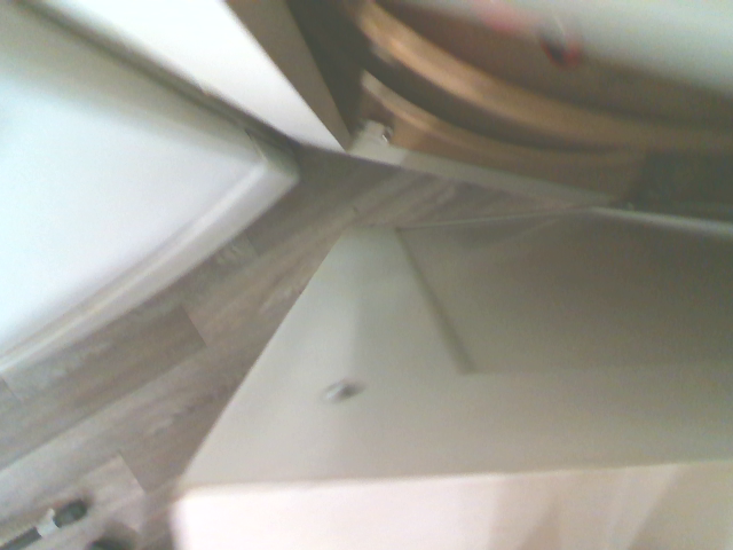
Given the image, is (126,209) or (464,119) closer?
(126,209)

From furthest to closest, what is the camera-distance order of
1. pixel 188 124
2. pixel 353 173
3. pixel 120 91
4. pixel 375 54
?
1. pixel 353 173
2. pixel 375 54
3. pixel 188 124
4. pixel 120 91

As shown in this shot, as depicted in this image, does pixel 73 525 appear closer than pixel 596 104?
No

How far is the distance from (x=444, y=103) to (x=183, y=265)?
32.5 centimetres

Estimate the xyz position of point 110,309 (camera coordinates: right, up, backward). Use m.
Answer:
(-0.245, -0.039, -0.665)

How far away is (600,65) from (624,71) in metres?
0.015

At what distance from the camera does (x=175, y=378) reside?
3.047ft

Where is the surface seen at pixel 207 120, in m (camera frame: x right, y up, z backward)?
(-0.102, 0.095, -0.447)

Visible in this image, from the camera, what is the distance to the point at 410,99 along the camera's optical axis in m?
0.746

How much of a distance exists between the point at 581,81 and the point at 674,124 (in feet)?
0.203

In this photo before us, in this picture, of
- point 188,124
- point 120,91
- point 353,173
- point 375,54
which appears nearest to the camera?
point 120,91

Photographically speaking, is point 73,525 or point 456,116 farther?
point 73,525

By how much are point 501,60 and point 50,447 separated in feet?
2.663

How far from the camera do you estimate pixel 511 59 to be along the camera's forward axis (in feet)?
1.424

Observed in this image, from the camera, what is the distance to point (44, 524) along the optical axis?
37.44 inches

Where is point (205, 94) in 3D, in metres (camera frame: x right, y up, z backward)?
(-0.110, 0.118, -0.472)

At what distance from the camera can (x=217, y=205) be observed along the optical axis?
0.596 metres

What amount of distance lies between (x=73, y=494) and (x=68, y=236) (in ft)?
2.290

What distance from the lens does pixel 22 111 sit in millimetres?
236

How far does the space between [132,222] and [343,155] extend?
46.0cm

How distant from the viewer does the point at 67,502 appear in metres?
0.958

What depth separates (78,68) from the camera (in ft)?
0.869

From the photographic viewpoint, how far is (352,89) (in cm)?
75.4
